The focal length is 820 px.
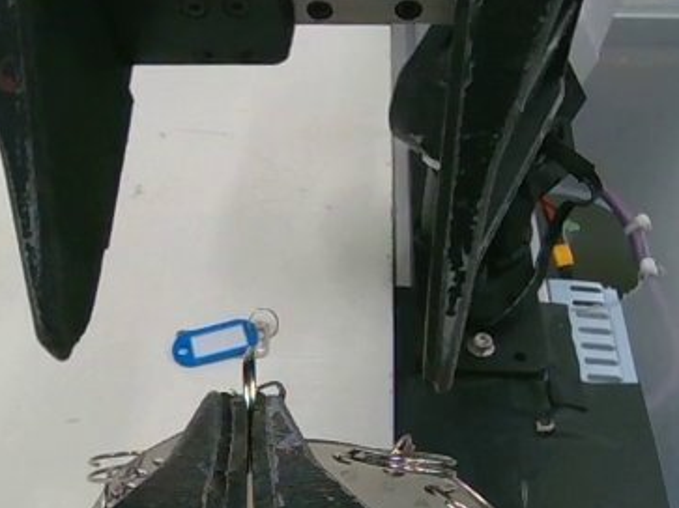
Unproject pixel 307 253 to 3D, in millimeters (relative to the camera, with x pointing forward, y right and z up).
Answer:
(498, -20, 0)

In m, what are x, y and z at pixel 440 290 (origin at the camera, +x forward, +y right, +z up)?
(0.143, 0.017, -0.007)

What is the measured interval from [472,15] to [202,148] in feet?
1.468

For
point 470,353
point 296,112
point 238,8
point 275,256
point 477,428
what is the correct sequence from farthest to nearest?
point 296,112
point 275,256
point 470,353
point 477,428
point 238,8

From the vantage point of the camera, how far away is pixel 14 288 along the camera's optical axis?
0.472 meters

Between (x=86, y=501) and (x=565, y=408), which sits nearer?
(x=86, y=501)

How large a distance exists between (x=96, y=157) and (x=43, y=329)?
3.8cm

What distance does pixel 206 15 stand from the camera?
0.181m

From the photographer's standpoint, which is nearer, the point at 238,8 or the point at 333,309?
the point at 238,8

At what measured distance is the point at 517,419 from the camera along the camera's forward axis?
42.1 centimetres

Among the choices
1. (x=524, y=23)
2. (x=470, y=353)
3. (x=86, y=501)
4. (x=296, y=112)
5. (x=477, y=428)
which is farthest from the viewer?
(x=296, y=112)

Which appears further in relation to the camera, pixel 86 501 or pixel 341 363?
pixel 341 363

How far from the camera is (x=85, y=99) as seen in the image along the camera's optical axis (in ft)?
0.533

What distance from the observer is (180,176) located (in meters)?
0.542

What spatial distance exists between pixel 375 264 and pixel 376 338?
56 mm

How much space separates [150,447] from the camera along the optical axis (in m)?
0.400

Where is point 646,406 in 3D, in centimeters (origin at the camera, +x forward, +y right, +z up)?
(43.0, 15.7, -7.9)

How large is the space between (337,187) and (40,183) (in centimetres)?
39.6

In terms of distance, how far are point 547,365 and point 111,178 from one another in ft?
1.041

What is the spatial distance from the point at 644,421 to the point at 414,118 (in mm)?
194

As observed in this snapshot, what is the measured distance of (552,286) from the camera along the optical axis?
1.584 feet

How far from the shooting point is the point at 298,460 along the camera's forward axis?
0.346 feet

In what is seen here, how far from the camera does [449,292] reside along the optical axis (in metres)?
0.143
